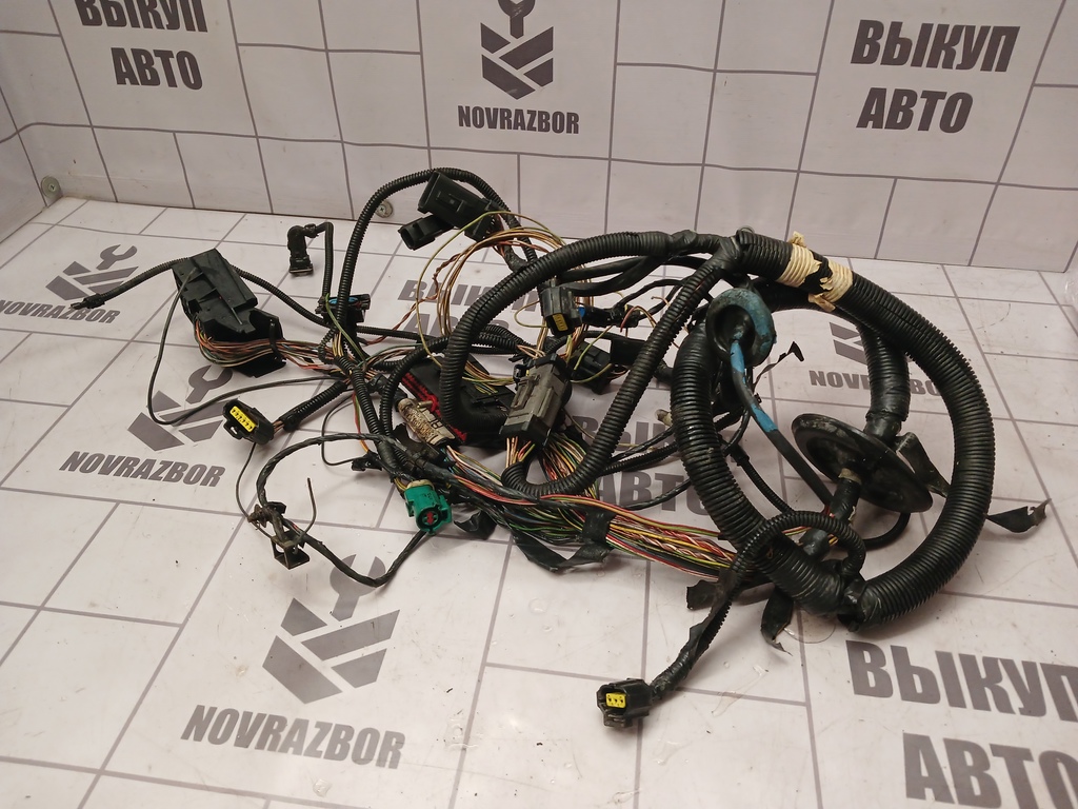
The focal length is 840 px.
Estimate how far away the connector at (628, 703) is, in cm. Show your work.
Edges: (596, 701), (653, 701)
Physical size ≈ 3.2 cm
Size in the image = 653 − 596 = 57 px
Distance = focal length × physical size ÷ size in the image = 840 × 3.2 ÷ 57 = 47.2 cm
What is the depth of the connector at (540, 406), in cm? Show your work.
Edges: (559, 356), (520, 438)
Physical size ≈ 7.2 cm
Size in the image = √((559 − 520)² + (438 − 356)²) = 91 px
Distance = focal length × physical size ÷ size in the image = 840 × 7.2 ÷ 91 = 66.5 cm
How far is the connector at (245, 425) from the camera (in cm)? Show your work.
Edges: (223, 411), (274, 437)
Physical size ≈ 4.6 cm
Size in the image = √((274 − 223)² + (437 − 411)²) = 57 px
Distance = focal length × physical size ÷ size in the image = 840 × 4.6 ÷ 57 = 67.8 cm
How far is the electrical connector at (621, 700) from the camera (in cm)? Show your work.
Edges: (596, 701), (653, 701)
Physical size ≈ 3.2 cm
Size in the image = 653 − 596 = 57 px
Distance = focal length × physical size ÷ size in the image = 840 × 3.2 ÷ 57 = 47.2 cm
